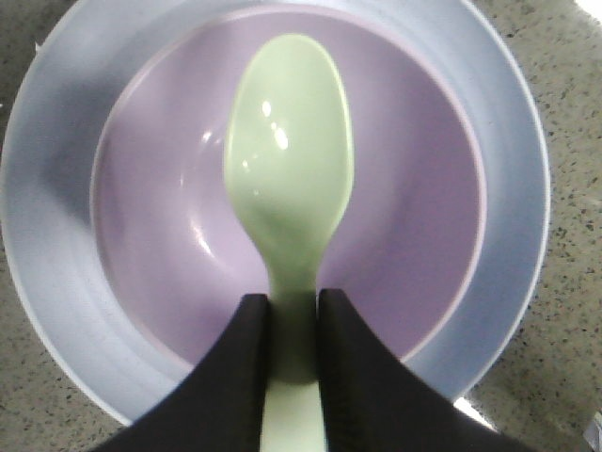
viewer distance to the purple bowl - 18.8 cm.
